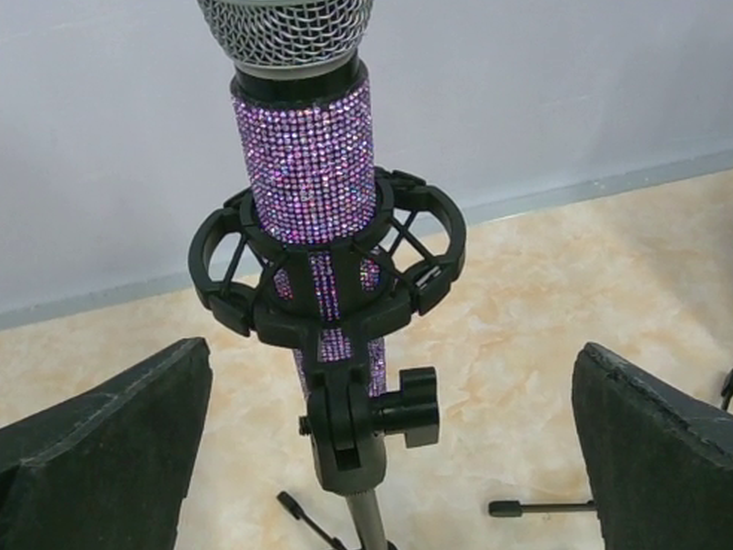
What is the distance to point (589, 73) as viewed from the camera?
533 millimetres

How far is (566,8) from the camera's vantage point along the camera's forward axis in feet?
1.577

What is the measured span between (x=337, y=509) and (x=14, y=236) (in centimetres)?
34.9

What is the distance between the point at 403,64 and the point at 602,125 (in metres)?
0.211

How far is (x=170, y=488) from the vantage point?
0.410ft

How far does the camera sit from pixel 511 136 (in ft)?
1.869

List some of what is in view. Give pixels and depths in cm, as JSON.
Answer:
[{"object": "tripod stand", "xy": [368, 529], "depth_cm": 24.0}, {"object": "purple glitter microphone", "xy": [306, 142], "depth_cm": 18.3}]

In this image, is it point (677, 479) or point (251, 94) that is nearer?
point (677, 479)

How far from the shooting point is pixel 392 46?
0.478m

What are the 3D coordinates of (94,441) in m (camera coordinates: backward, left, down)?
(-0.094, 0.039, 0.024)

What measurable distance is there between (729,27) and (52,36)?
518mm

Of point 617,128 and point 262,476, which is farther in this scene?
point 617,128

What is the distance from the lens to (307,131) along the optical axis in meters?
0.181

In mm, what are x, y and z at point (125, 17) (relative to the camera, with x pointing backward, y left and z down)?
(-421, 156, -167)

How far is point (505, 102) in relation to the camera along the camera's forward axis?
21.20 inches

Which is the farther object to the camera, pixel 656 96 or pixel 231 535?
pixel 656 96

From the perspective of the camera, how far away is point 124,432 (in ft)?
0.342

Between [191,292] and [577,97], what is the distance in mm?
378
